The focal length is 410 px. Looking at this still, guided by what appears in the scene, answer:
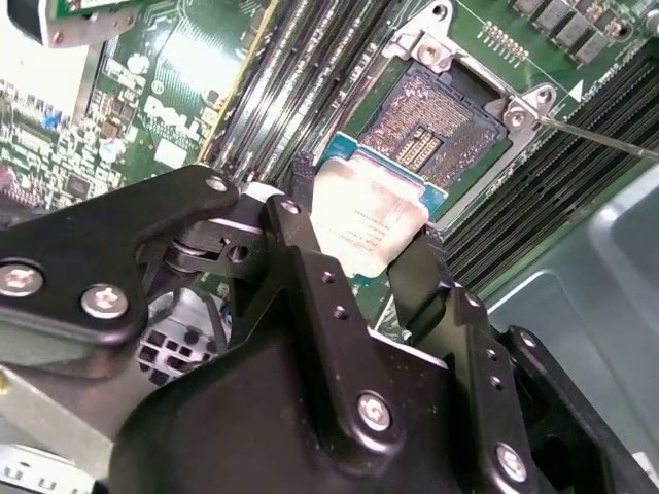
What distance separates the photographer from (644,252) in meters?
0.169

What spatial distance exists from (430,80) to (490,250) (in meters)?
0.095

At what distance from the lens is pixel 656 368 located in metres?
0.143

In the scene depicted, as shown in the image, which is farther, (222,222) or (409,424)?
(222,222)

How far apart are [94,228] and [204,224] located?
0.093 feet

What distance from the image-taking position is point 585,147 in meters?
0.177

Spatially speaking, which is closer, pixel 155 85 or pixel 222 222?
pixel 222 222

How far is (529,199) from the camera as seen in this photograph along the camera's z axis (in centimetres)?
19.3

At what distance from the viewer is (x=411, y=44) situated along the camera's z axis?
6.20 inches

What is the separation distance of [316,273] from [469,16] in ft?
0.415

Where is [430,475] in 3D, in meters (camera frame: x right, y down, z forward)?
(0.016, 0.037, 0.065)

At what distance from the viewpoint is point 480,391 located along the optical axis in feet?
0.259

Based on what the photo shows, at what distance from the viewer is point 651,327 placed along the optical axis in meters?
0.151

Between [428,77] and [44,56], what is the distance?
0.156 metres

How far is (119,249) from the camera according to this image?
0.071m

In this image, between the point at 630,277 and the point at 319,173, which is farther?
the point at 630,277

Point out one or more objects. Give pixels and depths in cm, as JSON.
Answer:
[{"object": "cpu", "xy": [366, 220], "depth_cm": 14.6}]

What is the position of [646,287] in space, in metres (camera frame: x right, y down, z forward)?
(0.126, 0.017, 0.160)
